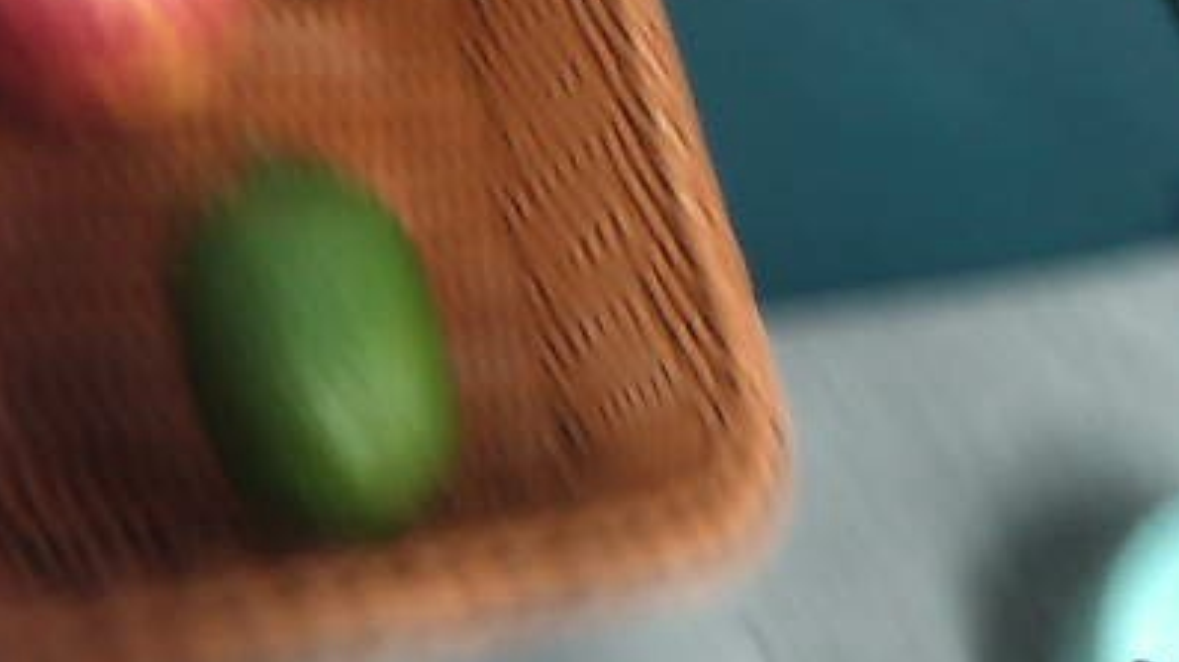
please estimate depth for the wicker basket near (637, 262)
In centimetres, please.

Somewhere near 32 cm.

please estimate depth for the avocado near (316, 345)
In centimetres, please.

Somewhere near 27 cm.

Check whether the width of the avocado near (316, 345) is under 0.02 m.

No.

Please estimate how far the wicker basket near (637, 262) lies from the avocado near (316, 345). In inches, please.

~3 in

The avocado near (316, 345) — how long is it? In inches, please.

Best guess, 3 in.

